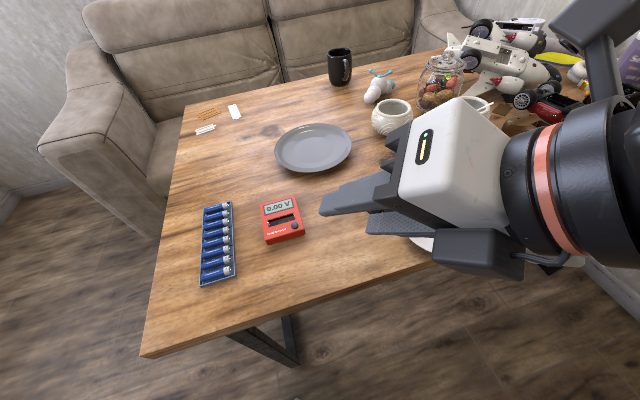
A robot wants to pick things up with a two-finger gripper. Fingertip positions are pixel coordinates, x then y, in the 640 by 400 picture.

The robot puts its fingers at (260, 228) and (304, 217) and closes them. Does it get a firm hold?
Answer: Yes

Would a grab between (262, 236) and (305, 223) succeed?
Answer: Yes

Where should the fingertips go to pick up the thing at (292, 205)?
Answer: [[260, 227], [303, 214]]

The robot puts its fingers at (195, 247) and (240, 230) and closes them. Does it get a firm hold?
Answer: Yes

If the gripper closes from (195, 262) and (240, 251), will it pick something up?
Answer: Yes

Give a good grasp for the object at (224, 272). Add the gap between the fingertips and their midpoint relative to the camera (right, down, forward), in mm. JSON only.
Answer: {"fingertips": [[196, 245], [239, 232]], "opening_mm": 85, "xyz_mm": [-200, 77, 466]}

